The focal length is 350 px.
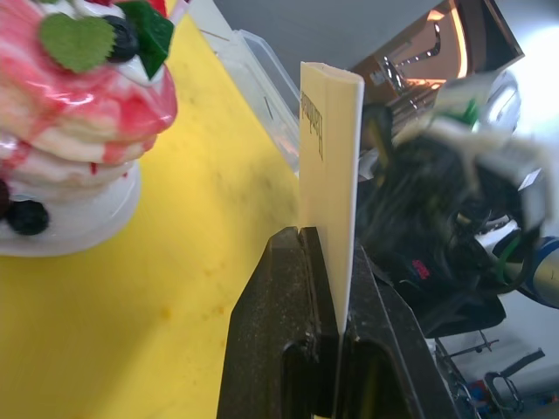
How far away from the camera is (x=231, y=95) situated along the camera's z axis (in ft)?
1.162

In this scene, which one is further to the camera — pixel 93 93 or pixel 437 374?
pixel 93 93

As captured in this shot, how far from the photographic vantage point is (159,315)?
0.150 meters

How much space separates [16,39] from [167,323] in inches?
4.55

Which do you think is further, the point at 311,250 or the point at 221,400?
the point at 311,250

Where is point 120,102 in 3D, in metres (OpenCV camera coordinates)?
(-0.049, -0.034, 0.107)

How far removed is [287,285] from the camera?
6.4 cm

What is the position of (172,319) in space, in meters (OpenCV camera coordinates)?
(-0.047, 0.050, 0.155)

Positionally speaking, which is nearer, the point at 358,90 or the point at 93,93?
the point at 358,90

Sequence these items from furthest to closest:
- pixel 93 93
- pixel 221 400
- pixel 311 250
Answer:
pixel 93 93
pixel 311 250
pixel 221 400

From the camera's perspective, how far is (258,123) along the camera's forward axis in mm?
373

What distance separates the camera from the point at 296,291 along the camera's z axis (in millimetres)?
63

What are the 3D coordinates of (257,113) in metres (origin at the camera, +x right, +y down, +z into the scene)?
(-0.020, -0.107, 0.384)

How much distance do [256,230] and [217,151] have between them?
0.228 feet

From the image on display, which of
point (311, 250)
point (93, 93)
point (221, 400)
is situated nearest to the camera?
point (221, 400)

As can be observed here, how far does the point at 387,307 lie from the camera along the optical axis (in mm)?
65

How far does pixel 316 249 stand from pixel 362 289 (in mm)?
13

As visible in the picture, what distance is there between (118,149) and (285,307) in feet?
0.297

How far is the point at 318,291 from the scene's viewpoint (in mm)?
63

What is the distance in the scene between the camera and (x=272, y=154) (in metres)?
0.354

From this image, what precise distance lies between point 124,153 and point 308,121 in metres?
0.070

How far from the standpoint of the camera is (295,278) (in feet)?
0.216
